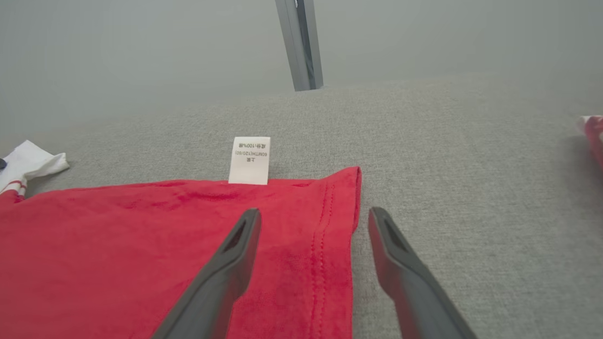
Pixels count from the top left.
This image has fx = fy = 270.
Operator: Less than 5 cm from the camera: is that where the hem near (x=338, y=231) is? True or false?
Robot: False.
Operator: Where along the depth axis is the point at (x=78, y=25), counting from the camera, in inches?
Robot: 23.1 in.
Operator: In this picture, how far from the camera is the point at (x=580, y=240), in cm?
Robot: 11.8 cm.
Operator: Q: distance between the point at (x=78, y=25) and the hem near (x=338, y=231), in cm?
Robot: 75.5 cm.
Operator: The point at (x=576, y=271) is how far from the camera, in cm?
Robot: 10.8 cm.
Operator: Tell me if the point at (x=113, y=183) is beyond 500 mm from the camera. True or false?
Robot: False.
